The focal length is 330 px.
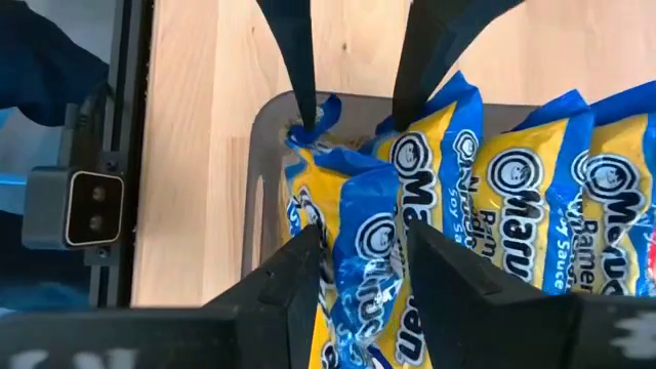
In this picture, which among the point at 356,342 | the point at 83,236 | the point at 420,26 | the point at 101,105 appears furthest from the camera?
the point at 101,105

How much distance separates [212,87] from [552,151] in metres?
0.216

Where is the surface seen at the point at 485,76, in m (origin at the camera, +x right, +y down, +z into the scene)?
(0.119, -0.081, 0.249)

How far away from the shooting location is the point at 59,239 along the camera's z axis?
0.176 meters

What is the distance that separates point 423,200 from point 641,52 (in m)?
0.255

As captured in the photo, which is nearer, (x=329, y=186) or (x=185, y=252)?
(x=329, y=186)

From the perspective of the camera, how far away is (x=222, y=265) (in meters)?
0.233

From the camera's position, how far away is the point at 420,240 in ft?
0.293

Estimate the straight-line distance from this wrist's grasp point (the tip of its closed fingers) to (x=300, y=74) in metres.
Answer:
0.071

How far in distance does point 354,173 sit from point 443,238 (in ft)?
0.110

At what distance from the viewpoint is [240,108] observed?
0.243m

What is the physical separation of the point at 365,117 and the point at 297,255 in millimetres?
178

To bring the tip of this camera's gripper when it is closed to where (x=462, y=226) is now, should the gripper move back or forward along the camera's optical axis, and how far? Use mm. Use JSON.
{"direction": "forward", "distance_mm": 30}

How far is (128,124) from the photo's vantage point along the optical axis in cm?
23.6

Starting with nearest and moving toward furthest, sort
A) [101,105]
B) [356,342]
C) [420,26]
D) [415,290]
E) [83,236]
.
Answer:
[415,290] < [356,342] < [420,26] < [83,236] < [101,105]

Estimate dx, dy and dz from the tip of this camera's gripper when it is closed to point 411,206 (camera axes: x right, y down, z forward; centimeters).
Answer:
(2.4, -0.9, 2.7)

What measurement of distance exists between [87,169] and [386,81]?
20.8 centimetres

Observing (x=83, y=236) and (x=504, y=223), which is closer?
(x=504, y=223)

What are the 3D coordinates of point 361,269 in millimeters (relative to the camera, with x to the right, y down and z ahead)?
(11, 27, 105)

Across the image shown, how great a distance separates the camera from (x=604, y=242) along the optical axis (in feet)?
0.483

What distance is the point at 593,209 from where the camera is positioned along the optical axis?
0.150m

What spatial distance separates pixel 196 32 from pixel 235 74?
0.146 feet

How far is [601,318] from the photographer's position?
1.47 inches

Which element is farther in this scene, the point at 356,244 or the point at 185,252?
the point at 185,252

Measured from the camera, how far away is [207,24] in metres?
0.248

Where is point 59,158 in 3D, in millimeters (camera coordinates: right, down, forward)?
(-156, -15, 192)

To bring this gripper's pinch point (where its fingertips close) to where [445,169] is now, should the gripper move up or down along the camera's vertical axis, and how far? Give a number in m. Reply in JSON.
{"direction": "up", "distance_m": 0.024}
